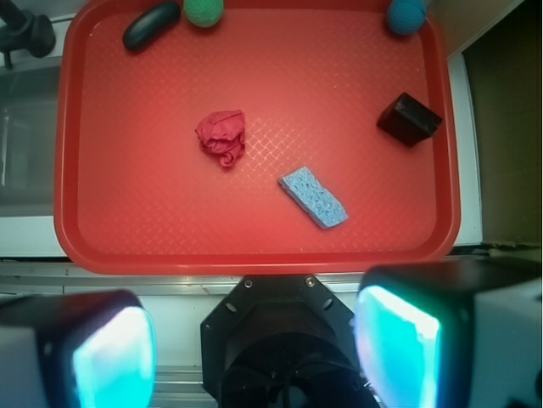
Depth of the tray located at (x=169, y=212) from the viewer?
~11.1 in
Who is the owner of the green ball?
Cannot be determined from the photo.
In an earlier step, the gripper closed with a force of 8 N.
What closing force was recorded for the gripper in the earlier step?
8 N
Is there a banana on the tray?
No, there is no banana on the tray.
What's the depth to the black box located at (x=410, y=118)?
~10.0 in
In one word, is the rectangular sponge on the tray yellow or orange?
Blue
